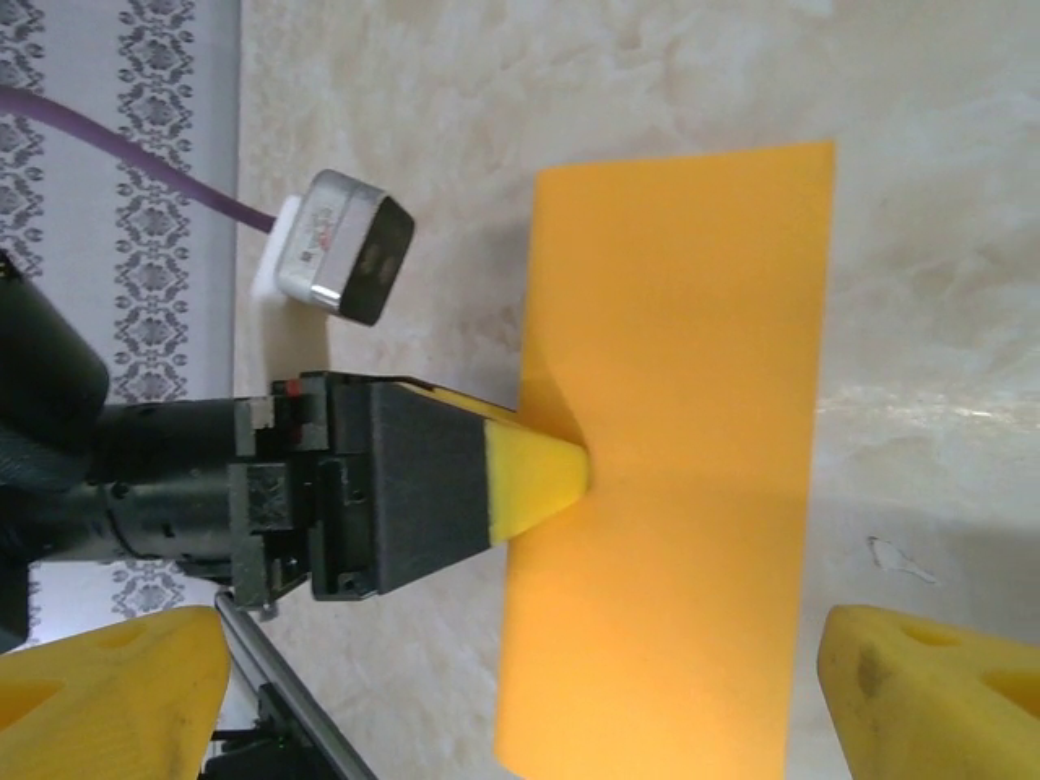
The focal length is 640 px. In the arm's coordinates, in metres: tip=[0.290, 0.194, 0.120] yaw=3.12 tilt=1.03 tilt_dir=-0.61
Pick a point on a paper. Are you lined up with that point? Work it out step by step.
Paper: at (684, 324)
Going straight down, the gripper lands at: (880, 550)
Offset right in the picture ≈ -0.055 m
Offset up in the picture ≈ 0.063 m
Picture right, in the arm's axes = (cos(yaw), sin(yaw)) = (cos(3.12), sin(3.12)) = (-1.000, 0.022)
Picture up, in the arm's axes = (-sin(yaw), cos(yaw)) = (-0.022, -1.000)
Move = offset right * picture right + offset up * picture up = -0.055 * (-1.000, 0.022) + 0.063 * (-0.022, -1.000) = (0.054, -0.064) m
Target = tip + move = (0.290, 0.194) + (0.054, -0.064) = (0.344, 0.130) m
Length of the move = sqrt(0.054^2 + (-0.064)^2) = 0.084 m
Lined up (within 0.02 m)? 0.084 >= 0.02, so no
